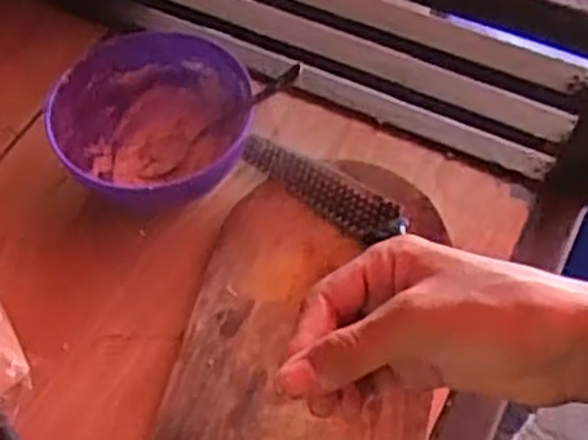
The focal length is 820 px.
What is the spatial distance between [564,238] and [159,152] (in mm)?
318

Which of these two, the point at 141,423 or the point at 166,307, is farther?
the point at 166,307

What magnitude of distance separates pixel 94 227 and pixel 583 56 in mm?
367

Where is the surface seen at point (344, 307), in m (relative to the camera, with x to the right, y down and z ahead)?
(0.022, 0.038, 0.361)

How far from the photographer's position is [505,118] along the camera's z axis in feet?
2.066

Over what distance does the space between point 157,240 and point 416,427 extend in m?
0.236

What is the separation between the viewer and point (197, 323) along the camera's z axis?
0.567 meters

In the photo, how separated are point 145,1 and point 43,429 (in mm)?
383

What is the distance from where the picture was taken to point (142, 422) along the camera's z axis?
53.7 centimetres

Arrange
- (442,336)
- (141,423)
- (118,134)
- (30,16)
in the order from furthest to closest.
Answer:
(30,16) → (118,134) → (141,423) → (442,336)

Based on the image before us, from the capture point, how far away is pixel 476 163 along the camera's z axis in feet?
2.203

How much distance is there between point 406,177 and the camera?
0.647 metres

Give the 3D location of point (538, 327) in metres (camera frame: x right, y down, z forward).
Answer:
(0.093, 0.041, 0.326)

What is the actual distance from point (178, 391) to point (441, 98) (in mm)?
296

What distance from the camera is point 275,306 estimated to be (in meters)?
0.572

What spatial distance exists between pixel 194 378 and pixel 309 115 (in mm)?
255

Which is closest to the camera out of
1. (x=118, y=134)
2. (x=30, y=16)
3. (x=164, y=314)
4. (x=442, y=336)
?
(x=442, y=336)

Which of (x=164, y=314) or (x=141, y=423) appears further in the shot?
(x=164, y=314)

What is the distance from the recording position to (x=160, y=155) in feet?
2.154

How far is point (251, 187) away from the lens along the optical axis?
638 mm

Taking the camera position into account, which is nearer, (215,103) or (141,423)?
(141,423)

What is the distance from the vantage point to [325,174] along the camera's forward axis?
2.079ft

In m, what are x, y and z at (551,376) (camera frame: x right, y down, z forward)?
(0.101, 0.062, 0.337)
